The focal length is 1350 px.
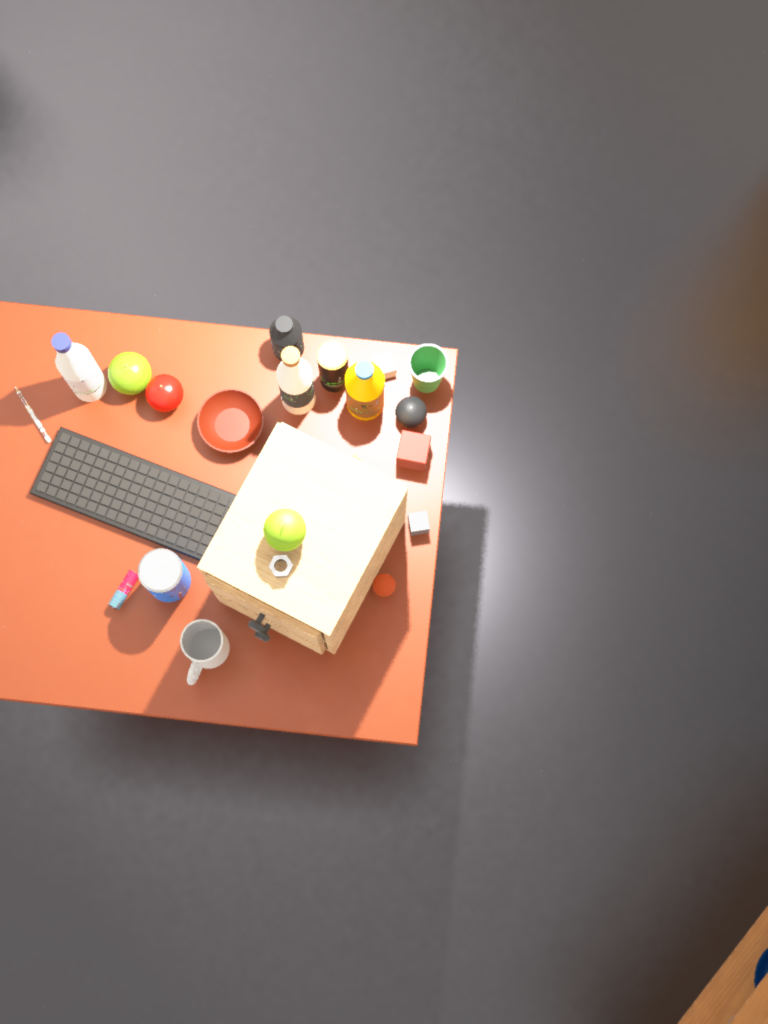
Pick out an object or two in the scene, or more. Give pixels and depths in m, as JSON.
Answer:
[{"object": "bottle", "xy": [295, 382], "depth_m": 2.256}]

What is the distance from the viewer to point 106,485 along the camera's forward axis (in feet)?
7.748

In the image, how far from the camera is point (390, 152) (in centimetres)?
339.5

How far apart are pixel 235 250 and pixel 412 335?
0.487 m

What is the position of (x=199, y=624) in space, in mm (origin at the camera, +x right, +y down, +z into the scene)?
(-307, 187, 2256)

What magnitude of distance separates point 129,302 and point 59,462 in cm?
102.4

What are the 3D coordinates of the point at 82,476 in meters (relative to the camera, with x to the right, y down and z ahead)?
(-0.526, -0.062, 2.365)

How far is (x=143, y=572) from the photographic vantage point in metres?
2.233

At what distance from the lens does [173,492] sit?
7.739ft

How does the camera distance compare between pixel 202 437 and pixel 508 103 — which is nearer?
pixel 202 437

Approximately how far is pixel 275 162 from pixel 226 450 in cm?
128.2

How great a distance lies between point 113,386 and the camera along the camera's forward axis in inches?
93.56

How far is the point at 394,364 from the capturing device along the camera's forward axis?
7.852 ft

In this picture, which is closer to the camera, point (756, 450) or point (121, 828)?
point (121, 828)

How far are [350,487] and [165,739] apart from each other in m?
1.175

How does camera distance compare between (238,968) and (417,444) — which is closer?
(417,444)

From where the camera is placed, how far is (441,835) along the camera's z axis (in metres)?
3.025

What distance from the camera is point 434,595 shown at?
3145mm
